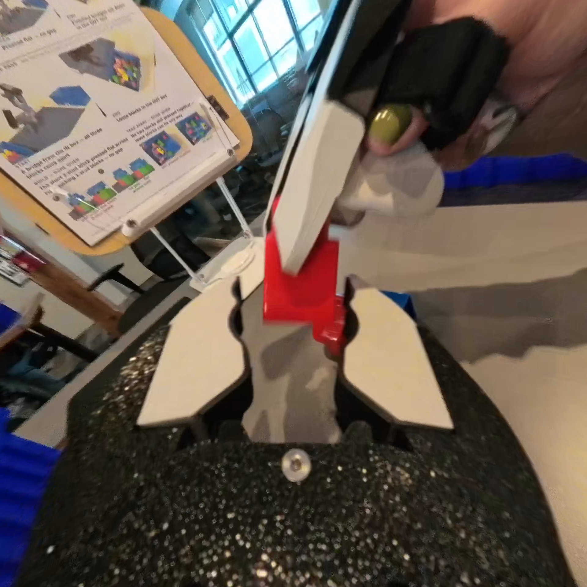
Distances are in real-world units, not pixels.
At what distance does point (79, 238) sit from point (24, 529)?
296mm

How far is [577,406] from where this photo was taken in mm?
139

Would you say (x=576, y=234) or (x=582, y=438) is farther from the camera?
(x=576, y=234)

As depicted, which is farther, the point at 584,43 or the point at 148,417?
the point at 584,43

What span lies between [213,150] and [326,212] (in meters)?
0.403

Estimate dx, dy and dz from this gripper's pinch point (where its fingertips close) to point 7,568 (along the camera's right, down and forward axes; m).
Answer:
(-0.185, 0.186, 0.015)

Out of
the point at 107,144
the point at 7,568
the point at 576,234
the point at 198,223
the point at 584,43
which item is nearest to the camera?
the point at 584,43

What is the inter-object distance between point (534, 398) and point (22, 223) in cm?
388.1

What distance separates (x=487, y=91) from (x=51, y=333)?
2.103 m

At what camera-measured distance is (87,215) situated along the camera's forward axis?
325 millimetres

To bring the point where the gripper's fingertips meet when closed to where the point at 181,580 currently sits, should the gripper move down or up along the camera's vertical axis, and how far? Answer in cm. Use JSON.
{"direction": "down", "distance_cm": 5.2}

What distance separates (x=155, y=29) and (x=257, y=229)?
1.133 ft

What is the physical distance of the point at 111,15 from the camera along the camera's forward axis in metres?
0.338

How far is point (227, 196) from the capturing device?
46.3 cm

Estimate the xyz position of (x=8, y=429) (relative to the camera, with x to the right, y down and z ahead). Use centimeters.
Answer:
(-182.7, 87.1, 157.8)

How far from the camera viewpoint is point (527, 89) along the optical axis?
0.333 ft

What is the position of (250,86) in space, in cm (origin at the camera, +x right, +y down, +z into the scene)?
(-81.3, -394.0, 469.2)

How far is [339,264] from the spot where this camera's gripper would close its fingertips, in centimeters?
20.6

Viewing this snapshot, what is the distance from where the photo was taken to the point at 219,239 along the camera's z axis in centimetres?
321.1

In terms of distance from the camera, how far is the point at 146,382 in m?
0.070

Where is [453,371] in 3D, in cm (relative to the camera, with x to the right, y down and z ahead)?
(4.8, 2.3, 7.4)

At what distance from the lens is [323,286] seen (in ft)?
0.349

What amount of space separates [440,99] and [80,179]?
415 mm

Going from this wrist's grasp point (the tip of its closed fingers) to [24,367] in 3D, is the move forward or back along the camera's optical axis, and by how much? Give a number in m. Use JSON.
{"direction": "forward", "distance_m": 1.409}

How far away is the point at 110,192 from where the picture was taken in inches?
13.24

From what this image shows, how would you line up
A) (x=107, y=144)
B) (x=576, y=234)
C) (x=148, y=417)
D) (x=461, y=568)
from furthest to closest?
(x=107, y=144) > (x=576, y=234) > (x=148, y=417) > (x=461, y=568)

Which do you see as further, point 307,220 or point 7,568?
point 7,568
